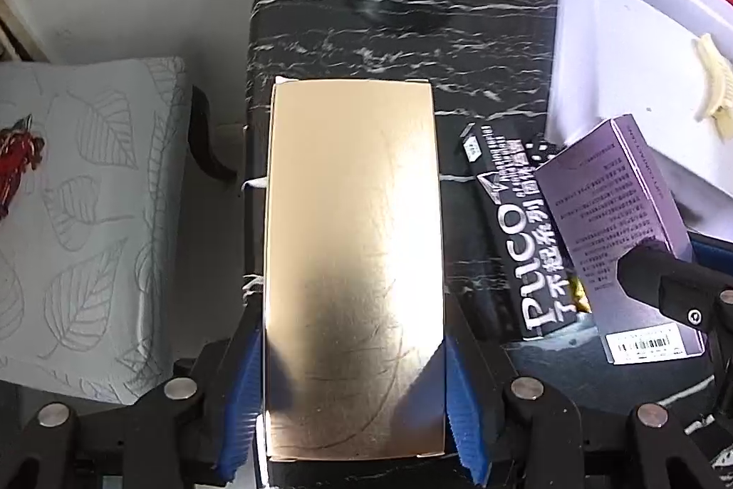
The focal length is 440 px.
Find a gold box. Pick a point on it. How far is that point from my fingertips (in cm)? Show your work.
Where the fingertips would meet: pixel (348, 304), depth ≈ 13.1 cm
Gold box: pixel (352, 234), depth ≈ 10.5 cm
Ahead = object depth - fingertip depth = 10.5 - 13.1 = -2.6 cm
Right of the fingertips ≈ 0.1 cm
Down from the fingertips ≈ -2.4 cm
Total distance = √(ahead² + right² + down²) = √((-2.6)² + 0.1² + (-2.4)²) = 3.5 cm
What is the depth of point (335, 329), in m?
0.099
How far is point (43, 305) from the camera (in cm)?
43.9
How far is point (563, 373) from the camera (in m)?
0.201
